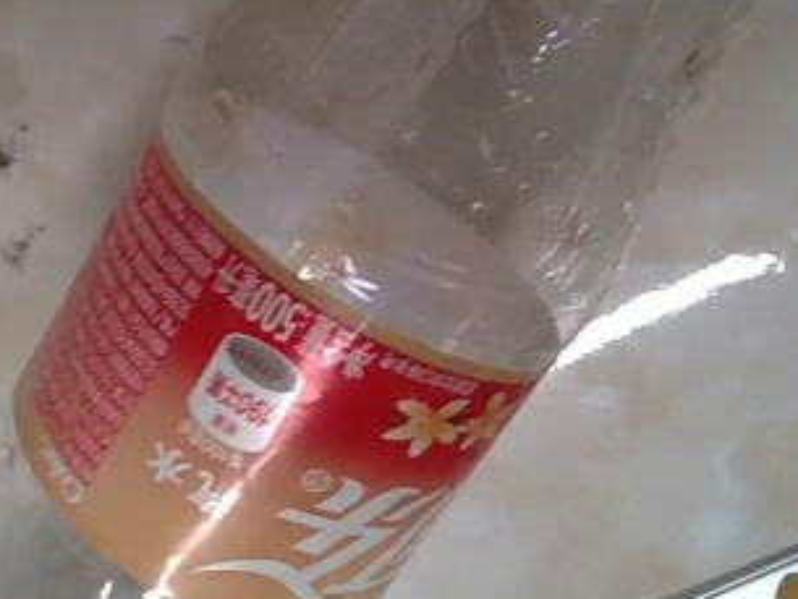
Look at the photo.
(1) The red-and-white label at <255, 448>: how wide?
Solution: Roughly 5.4 centimeters.
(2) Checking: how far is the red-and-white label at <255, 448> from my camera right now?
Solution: Roughly 11.7 centimeters.
